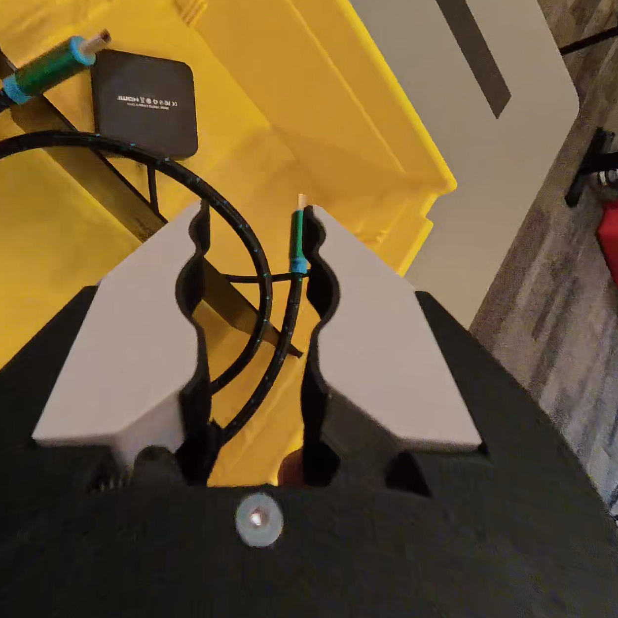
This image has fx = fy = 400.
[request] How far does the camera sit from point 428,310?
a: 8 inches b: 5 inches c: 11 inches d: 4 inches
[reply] d
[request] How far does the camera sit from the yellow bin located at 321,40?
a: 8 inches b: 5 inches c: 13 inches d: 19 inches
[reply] a
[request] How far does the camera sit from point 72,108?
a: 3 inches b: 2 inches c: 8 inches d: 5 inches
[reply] c
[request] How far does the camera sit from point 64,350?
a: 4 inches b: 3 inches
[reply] b
